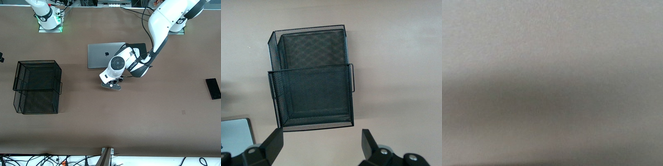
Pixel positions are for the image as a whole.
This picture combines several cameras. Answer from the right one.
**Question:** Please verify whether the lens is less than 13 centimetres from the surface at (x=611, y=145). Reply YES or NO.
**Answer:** NO

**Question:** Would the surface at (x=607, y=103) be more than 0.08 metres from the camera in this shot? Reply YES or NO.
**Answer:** YES

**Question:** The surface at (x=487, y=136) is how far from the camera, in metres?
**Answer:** around 0.167 metres

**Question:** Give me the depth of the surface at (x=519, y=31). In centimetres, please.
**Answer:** around 16.7 centimetres

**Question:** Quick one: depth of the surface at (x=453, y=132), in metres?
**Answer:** around 0.162 metres

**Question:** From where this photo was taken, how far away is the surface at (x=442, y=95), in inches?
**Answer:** around 6.2 inches

